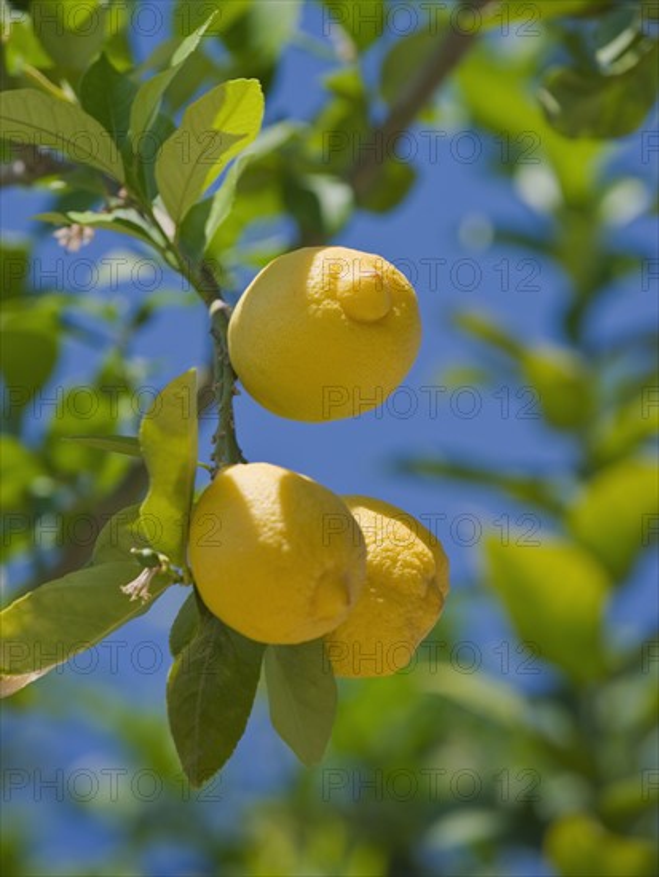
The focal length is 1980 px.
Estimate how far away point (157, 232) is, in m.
0.831
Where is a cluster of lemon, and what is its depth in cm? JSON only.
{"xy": [292, 515], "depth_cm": 67.5}
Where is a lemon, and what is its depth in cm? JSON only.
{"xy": [324, 334], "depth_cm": 71.1}
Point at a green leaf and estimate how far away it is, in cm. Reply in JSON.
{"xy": [171, 464], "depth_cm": 67.9}
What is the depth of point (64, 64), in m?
0.948
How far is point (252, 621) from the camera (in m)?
0.671
